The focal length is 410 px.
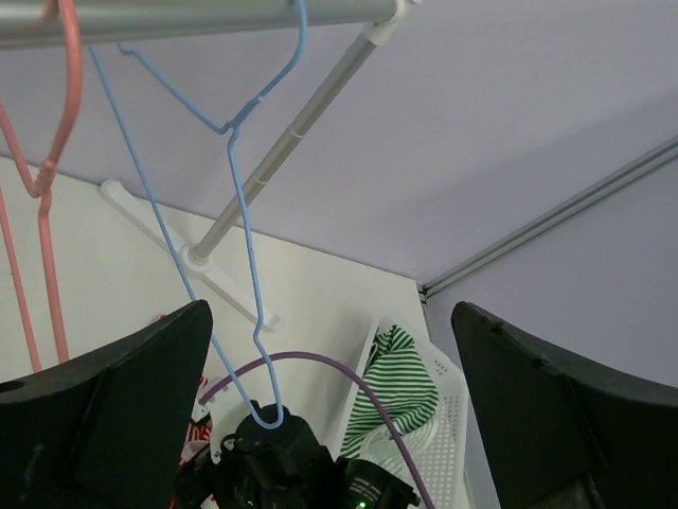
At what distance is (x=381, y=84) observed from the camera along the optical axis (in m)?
0.583

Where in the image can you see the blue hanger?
(238, 180)

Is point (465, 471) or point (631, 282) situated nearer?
point (631, 282)

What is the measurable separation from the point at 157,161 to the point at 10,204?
20.7cm

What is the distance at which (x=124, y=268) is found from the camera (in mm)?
638

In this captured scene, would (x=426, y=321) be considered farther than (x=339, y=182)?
Yes

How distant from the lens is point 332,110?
2.008 ft

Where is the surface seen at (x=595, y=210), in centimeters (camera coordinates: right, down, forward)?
(54.1, -10.1, 86.6)

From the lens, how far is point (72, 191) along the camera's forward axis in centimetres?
64.7

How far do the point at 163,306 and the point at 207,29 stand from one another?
21.76 inches

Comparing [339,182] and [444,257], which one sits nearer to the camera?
[339,182]

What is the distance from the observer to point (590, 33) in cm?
55.6

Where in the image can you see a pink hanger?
[43,211]

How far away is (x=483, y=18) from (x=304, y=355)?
23.28 inches

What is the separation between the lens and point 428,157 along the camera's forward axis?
2.372ft

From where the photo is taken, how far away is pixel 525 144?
28.55 inches

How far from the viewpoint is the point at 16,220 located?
0.575 meters

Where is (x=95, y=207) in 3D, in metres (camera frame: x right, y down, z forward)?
(-0.393, -0.082, 0.657)

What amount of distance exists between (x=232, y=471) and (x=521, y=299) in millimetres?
760
